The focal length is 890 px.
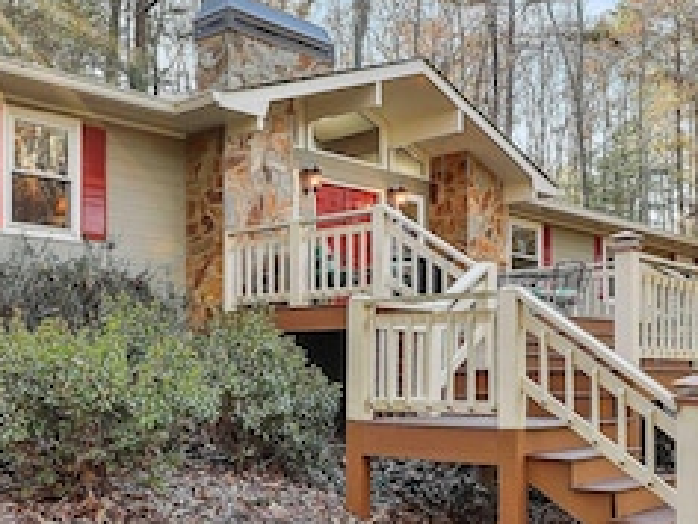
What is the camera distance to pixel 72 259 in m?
9.28

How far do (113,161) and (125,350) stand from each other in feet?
16.0

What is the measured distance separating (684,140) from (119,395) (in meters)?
27.8

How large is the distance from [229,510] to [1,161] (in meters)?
5.21

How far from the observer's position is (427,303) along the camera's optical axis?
6.48 meters

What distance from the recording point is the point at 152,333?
275 inches

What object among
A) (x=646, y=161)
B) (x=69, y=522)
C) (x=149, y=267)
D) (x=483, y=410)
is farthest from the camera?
(x=646, y=161)

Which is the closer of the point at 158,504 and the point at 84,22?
the point at 158,504

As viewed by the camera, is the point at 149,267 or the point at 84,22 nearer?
the point at 149,267

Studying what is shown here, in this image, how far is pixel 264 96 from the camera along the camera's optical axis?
10059mm

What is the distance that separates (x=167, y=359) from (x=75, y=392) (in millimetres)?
863

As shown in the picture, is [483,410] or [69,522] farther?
[483,410]

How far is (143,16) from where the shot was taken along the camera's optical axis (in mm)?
18681

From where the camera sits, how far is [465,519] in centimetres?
648

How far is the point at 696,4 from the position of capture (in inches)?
1071

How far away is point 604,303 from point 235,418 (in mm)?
6096

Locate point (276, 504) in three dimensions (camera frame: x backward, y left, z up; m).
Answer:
(-6.31, 0.54, -1.78)

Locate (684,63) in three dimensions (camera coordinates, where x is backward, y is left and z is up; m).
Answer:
(-28.92, -9.91, 5.69)

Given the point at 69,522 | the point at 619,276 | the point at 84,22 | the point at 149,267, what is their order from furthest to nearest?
the point at 84,22 > the point at 149,267 > the point at 619,276 > the point at 69,522

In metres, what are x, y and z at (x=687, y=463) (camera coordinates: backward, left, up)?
(-5.01, -1.86, -1.14)

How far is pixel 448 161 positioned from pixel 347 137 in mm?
1677

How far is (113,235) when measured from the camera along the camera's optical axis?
10.2 m

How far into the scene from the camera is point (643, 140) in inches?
1180
